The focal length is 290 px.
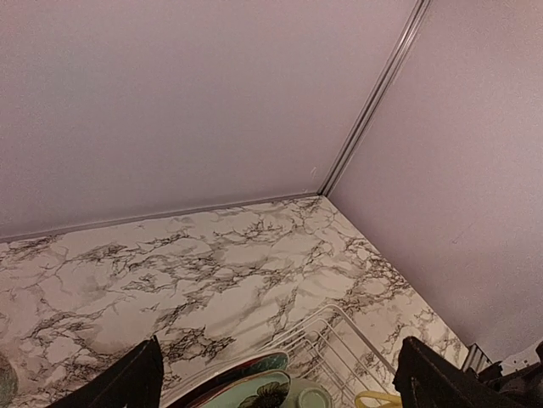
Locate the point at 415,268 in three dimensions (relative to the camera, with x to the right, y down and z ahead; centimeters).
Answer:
(42.2, 17.9, 79.4)

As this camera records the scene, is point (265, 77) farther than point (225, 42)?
Yes

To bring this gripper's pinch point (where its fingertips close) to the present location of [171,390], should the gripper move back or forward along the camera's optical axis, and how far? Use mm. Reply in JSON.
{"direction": "forward", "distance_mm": 252}

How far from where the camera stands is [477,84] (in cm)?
58.4

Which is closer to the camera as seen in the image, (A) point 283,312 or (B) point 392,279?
(A) point 283,312

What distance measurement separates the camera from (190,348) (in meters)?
0.41

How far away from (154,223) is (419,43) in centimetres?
87.1

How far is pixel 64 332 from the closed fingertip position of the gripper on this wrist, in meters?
0.43

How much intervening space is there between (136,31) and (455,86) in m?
0.76

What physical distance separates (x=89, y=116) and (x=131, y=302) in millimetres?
325

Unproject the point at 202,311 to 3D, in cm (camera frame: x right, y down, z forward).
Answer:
(-13.3, 18.1, 47.7)

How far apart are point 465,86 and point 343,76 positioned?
1.129 feet

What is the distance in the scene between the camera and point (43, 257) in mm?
406

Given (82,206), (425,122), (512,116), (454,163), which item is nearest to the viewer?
(82,206)

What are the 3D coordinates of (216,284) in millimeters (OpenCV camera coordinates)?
(-117, 145, 537)

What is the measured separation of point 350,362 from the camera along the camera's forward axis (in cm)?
49.7

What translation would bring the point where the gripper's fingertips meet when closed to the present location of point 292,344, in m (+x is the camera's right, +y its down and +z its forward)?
(0.027, 0.196, 0.397)

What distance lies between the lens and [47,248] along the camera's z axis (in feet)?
1.39

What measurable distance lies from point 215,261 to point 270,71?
1.357 ft

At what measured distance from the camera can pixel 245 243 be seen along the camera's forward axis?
2.165ft

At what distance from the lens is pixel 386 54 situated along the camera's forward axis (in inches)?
28.47

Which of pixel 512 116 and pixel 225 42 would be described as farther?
pixel 512 116

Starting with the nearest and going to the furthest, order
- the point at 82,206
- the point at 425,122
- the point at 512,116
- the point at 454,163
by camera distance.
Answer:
the point at 82,206 → the point at 512,116 → the point at 454,163 → the point at 425,122

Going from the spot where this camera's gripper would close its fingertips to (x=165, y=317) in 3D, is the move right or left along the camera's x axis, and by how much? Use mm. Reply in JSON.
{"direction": "left", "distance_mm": 191}

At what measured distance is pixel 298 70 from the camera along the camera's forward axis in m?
0.60

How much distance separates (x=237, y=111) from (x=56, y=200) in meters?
0.42

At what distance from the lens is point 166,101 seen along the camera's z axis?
471 mm
